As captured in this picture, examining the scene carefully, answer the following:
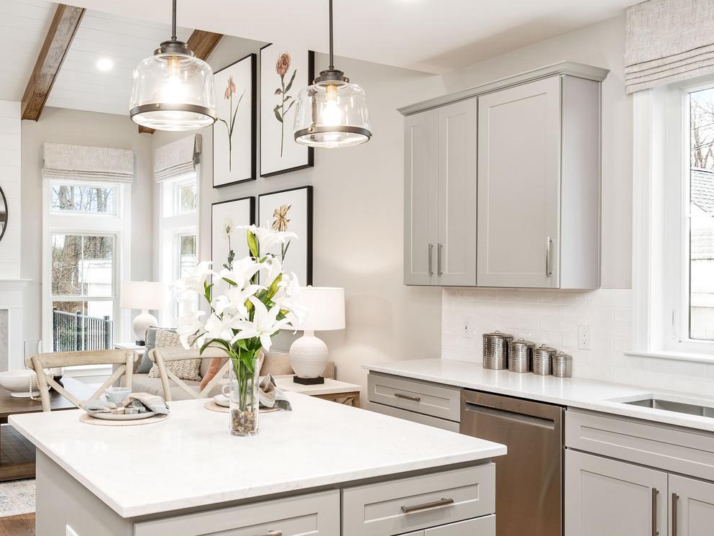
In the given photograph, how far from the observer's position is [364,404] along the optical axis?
487cm

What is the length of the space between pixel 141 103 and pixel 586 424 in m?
2.21

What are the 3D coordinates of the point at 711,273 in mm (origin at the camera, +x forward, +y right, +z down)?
(3579, 1556, 28)

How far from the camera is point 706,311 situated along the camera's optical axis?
142 inches

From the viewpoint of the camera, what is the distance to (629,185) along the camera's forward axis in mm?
3687

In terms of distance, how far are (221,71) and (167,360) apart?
8.96 feet

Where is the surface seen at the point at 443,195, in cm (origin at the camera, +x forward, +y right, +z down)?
(413, 45, -39)

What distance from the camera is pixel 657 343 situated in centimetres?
365

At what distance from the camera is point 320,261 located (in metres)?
5.46

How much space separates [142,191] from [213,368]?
11.2 ft

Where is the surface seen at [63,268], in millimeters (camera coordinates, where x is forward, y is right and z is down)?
(7464, -3120, -2)

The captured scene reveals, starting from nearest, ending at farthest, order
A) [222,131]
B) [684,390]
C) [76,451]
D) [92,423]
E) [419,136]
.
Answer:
[76,451]
[92,423]
[684,390]
[419,136]
[222,131]

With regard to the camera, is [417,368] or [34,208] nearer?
[417,368]

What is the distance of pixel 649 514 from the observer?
9.80ft

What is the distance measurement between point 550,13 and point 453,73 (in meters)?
0.93

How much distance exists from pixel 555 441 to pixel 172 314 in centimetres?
499

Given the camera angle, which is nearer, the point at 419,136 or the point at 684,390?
the point at 684,390

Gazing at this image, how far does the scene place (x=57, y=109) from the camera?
7.37m

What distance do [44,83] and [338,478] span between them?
6015 mm

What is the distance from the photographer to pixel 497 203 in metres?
3.83

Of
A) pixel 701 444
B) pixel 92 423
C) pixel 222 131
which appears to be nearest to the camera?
pixel 92 423

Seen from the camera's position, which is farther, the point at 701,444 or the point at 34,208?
the point at 34,208

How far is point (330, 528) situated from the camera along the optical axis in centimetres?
192
